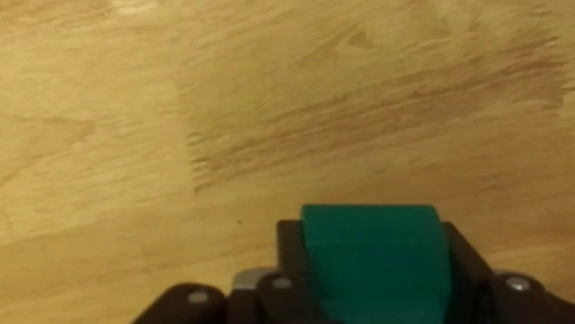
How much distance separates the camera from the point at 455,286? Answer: Roughly 14.4 centimeters.
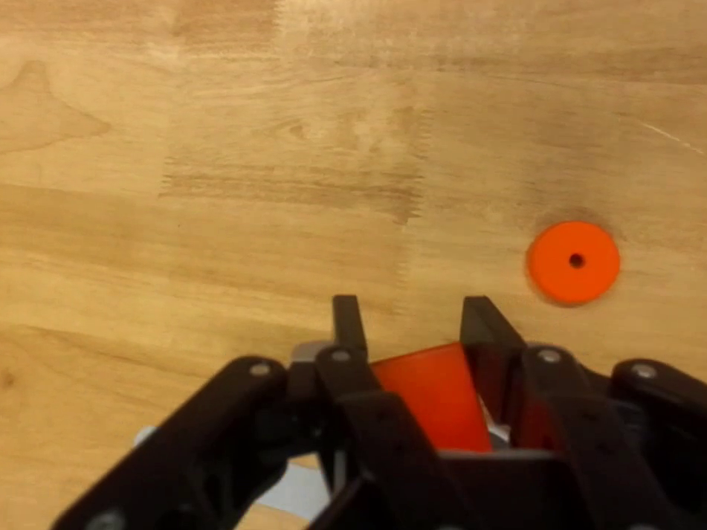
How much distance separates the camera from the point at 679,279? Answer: Roughly 25.7 centimeters.
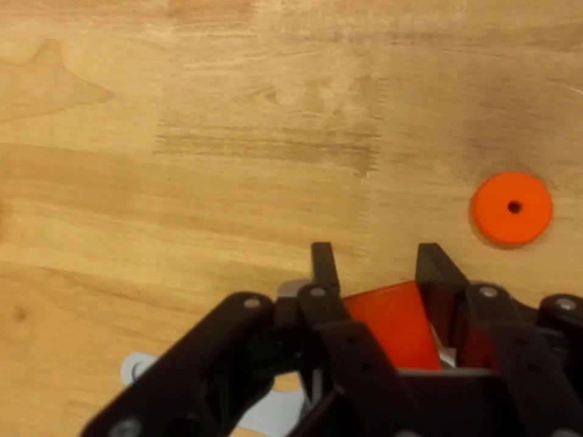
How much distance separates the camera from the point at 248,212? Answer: Roughly 26.2 centimeters.
